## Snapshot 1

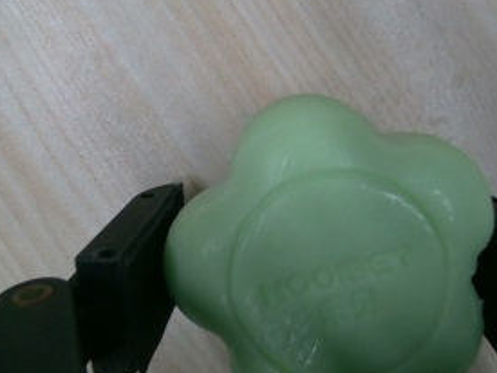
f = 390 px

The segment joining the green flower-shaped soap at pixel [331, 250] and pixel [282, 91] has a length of 5.3 cm.
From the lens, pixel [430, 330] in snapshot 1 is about 5.9 cm away.
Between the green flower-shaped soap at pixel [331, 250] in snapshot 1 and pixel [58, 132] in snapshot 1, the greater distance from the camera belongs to pixel [58, 132] in snapshot 1.
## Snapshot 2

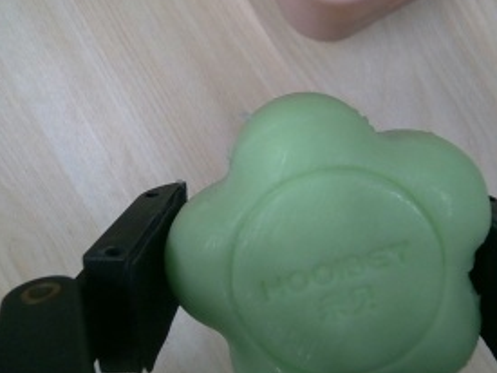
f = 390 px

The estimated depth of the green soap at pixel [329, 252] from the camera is 6.3 cm.
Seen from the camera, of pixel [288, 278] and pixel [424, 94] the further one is pixel [424, 94].
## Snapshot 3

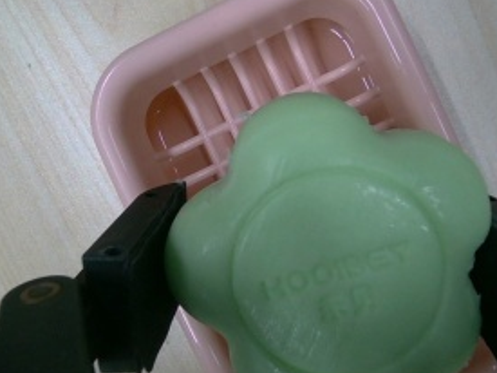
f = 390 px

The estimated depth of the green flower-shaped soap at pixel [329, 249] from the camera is 6.4 cm.
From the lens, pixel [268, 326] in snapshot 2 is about 6.7 cm away.
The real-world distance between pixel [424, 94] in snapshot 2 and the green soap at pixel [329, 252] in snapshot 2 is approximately 13.0 cm.
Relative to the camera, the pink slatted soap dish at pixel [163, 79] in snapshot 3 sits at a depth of 10.6 cm.
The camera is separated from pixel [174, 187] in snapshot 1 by 10.2 cm.
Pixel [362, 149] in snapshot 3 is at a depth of 6.4 cm.
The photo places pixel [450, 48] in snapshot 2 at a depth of 16.4 cm.
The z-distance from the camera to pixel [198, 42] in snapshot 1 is 9.9 cm.
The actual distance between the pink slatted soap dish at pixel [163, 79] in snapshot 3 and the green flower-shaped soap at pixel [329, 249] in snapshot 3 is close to 6.7 cm.
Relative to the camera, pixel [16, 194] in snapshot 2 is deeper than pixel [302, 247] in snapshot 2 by 11.3 cm.
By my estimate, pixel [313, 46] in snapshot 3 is 11.3 cm from the camera.
